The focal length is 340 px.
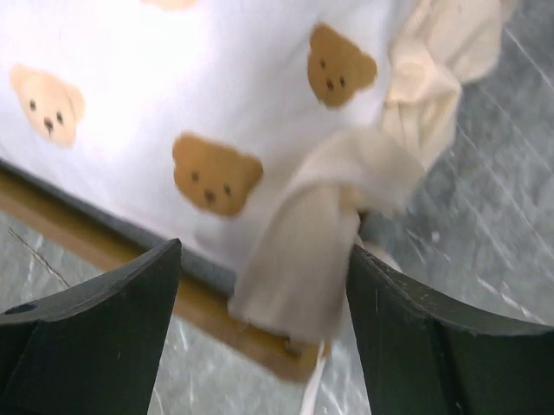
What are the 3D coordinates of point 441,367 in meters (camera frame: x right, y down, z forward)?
(0.030, 0.029, 0.061)

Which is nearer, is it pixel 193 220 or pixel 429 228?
pixel 193 220

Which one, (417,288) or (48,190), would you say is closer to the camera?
(417,288)

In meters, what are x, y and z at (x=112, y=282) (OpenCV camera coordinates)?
(-0.046, 0.021, 0.095)

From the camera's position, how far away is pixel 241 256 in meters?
0.162

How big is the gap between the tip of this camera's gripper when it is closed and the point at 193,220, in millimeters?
37

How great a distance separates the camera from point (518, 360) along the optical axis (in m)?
0.047

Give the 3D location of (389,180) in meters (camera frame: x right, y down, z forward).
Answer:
(0.052, -0.013, 0.153)

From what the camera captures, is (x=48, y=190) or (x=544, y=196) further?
(x=544, y=196)

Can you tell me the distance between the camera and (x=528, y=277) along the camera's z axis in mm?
254

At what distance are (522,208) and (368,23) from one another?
200 mm

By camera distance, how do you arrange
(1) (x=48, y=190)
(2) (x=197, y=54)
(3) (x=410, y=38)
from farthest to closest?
(1) (x=48, y=190), (3) (x=410, y=38), (2) (x=197, y=54)

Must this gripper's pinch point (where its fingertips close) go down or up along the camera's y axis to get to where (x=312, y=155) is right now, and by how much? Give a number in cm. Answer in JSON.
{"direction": "up", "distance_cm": 3.9}

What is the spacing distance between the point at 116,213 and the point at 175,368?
0.589ft

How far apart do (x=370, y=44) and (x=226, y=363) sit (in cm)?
26.0

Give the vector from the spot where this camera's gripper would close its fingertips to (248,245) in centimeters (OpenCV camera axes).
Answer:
(-0.7, -0.1, 0.8)

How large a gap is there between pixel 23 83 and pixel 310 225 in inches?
5.55

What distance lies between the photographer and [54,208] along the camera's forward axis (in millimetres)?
219

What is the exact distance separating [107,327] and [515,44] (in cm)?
34.3

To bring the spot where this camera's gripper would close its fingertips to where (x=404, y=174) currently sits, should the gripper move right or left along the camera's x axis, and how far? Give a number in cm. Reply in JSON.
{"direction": "right", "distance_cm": 6.7}

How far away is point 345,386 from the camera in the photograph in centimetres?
26.9

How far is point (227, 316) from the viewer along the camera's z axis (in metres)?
0.185

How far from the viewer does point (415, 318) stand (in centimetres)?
7.3

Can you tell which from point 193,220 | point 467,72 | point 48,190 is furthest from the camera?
point 48,190

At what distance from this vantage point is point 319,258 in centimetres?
13.5

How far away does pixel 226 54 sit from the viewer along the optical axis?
13.7cm

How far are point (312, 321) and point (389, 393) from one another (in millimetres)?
54
